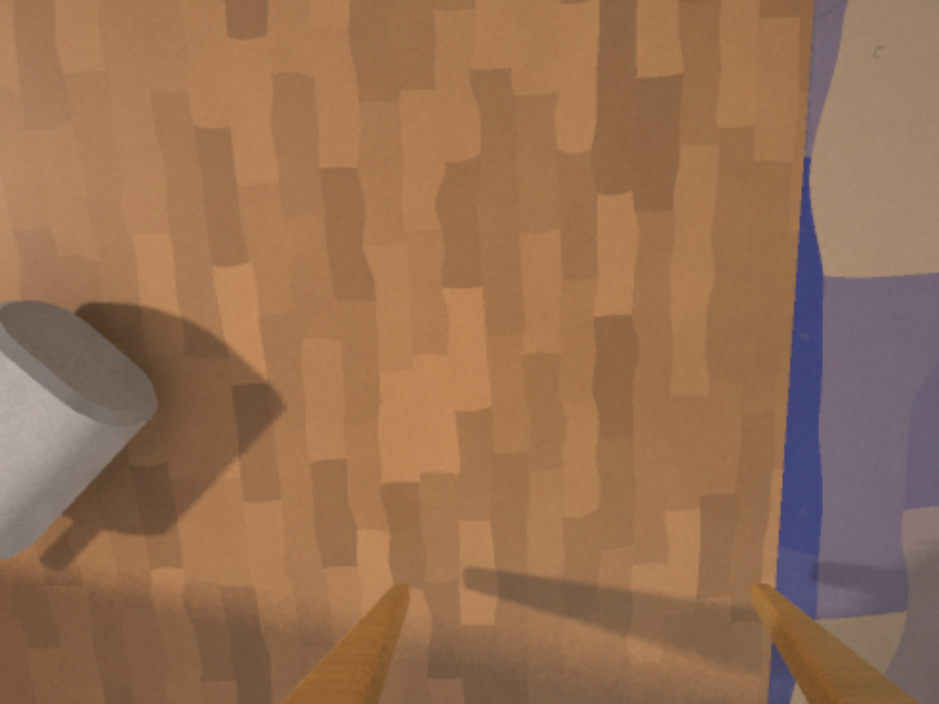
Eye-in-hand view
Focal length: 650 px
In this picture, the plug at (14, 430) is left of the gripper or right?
left

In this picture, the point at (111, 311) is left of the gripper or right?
left

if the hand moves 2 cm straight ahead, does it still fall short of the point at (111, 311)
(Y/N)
N

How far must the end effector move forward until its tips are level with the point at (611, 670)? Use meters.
about 0.014 m

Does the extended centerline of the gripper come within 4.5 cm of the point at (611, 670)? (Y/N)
Y

